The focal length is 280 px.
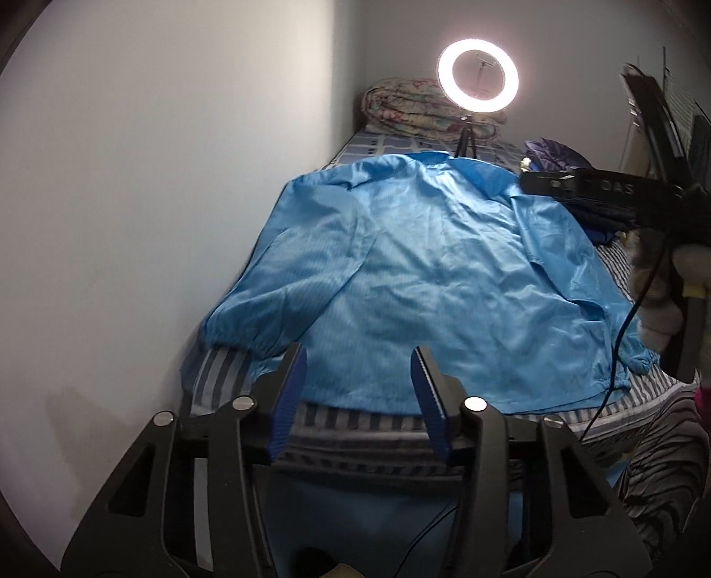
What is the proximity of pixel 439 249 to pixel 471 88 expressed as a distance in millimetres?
659

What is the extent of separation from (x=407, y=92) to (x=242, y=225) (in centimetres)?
112.7

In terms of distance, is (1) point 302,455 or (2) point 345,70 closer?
(1) point 302,455

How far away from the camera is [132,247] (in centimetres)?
19.2

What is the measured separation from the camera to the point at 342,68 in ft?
2.539

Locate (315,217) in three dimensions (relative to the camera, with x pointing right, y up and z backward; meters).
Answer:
(-0.074, 0.133, -0.492)

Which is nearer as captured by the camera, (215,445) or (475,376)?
(215,445)

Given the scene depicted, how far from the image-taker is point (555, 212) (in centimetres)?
48.3

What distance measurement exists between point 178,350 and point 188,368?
0.082 ft

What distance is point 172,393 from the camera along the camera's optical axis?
0.256 metres

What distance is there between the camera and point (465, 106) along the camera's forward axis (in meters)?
0.686

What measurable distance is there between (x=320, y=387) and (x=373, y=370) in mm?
61

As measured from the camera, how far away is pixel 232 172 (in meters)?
0.342

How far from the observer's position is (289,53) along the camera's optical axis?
39.0 cm

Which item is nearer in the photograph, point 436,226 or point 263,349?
point 263,349

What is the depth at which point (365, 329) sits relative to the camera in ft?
1.094

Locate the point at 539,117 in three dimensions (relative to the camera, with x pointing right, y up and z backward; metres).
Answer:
(1.284, 1.182, -1.295)

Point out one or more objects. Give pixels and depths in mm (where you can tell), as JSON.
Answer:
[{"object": "folded quilt", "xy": [408, 106], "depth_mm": 1090}, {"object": "black cable", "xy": [616, 348]}, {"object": "large light-blue jacket", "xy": [422, 267], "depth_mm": 418}, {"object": "striped bedsheet", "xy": [355, 424], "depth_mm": 245}, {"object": "white wall", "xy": [154, 200], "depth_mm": 210}, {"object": "lit ring light", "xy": [478, 73]}]
